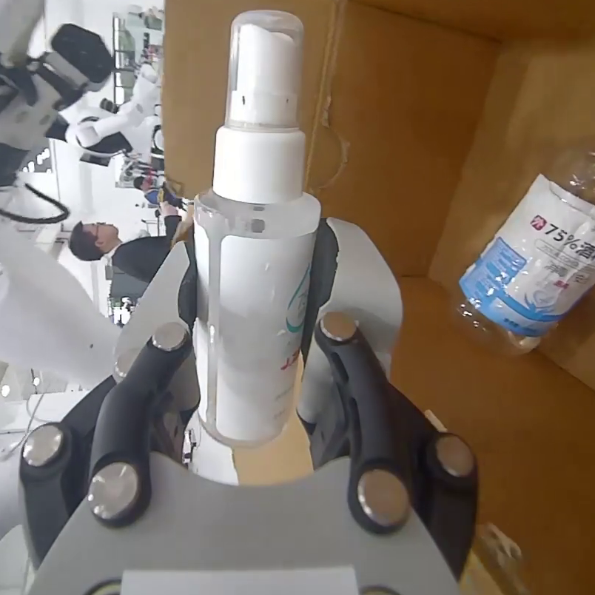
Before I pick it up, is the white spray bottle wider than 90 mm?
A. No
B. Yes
A. No
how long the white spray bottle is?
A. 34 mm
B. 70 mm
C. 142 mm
C. 142 mm
